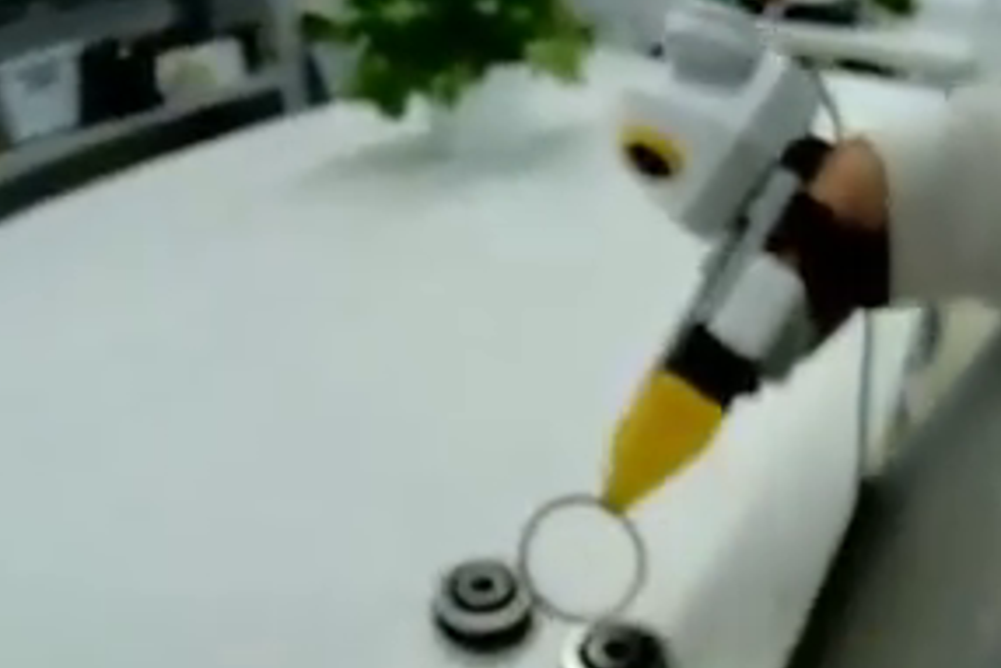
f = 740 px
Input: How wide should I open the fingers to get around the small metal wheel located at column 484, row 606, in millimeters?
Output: about 41 millimeters
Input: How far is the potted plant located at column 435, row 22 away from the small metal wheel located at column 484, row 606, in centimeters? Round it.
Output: about 76 centimeters
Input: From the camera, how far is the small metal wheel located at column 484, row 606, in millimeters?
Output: about 296 millimeters
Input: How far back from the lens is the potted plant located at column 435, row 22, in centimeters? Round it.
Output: about 83 centimeters
